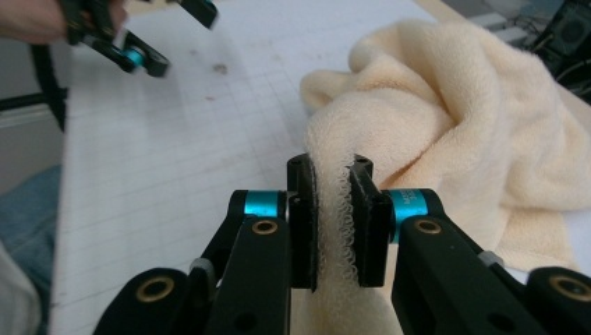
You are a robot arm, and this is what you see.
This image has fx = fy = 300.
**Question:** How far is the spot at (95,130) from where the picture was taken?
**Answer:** 0.290 meters.

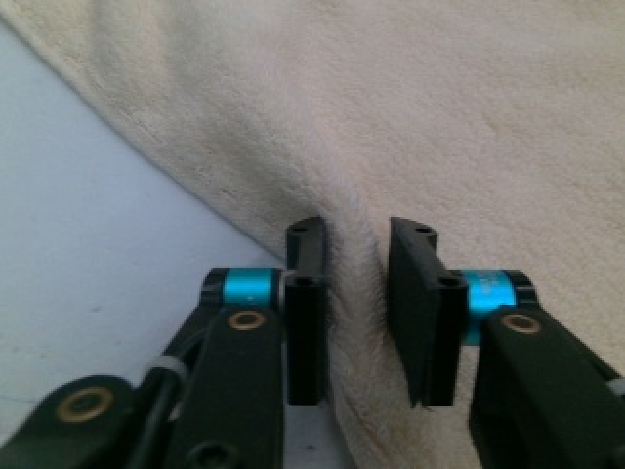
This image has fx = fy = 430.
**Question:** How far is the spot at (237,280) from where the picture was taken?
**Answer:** 0.082 meters.

